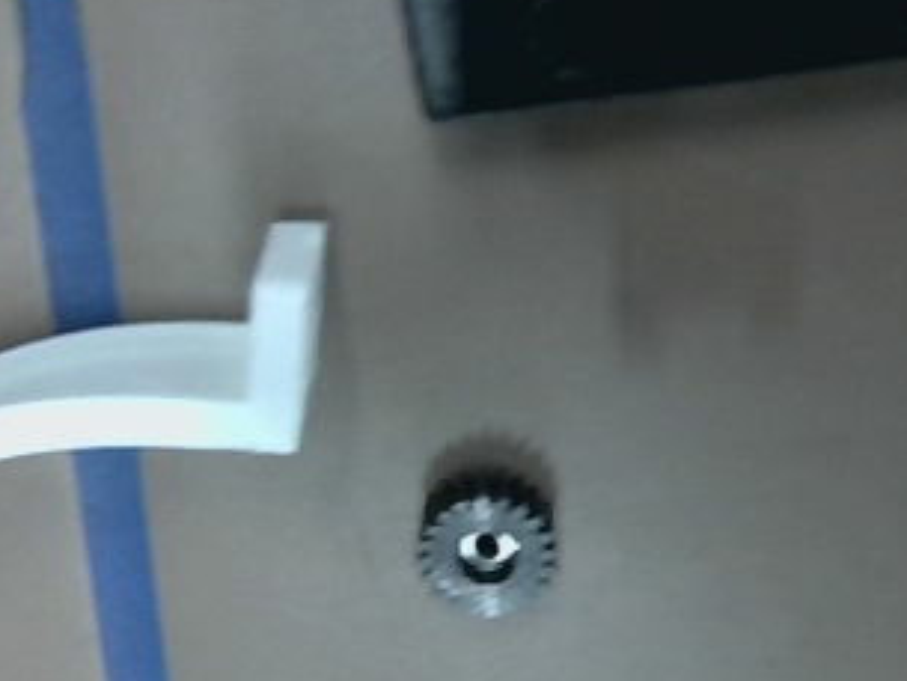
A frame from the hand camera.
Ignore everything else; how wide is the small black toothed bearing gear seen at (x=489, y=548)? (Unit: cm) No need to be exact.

Approx. 2 cm.

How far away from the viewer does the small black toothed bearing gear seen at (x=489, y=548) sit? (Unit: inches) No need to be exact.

Approx. 8 in.

